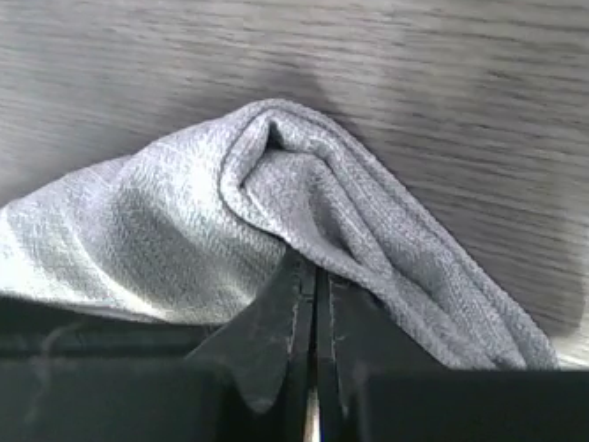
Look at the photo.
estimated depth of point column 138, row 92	6.4 inches
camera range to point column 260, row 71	5.4 inches
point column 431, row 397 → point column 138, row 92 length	5.6 inches
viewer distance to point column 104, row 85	6.6 inches
